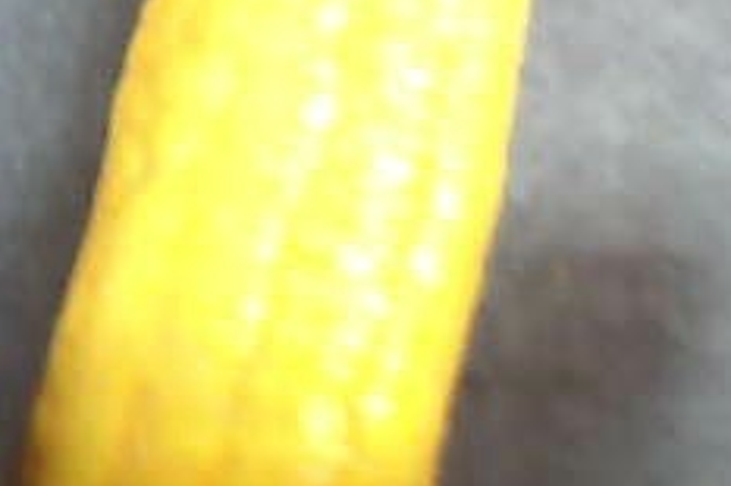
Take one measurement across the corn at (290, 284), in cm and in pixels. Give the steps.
Actual size ≈ 3.7 cm
Endpoints: (83, 250), (473, 315)
Size in pixels = √((473 − 83)² + (315 − 250)²) = 395 px
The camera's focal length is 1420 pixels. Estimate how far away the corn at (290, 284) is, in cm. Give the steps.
Distance from the camera = focal length × actual size ÷ size in pixels = 1420 × 3.7 ÷ 395 = 13.3 cm
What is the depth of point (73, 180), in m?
0.163
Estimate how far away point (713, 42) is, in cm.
16.9
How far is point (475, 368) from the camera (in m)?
0.164
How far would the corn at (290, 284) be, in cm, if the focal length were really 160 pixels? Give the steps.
Distance from the camera = focal length × actual size ÷ size in pixels = 160 × 3.7 ÷ 395 = 1.5 cm
